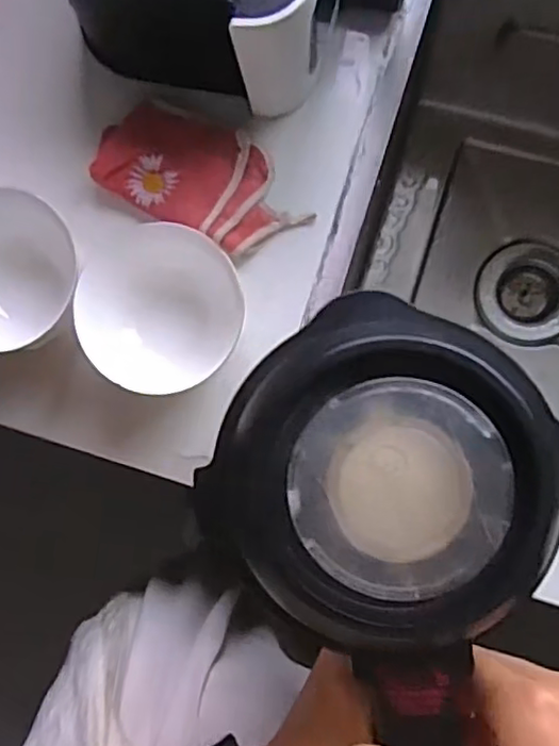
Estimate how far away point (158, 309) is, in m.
0.479
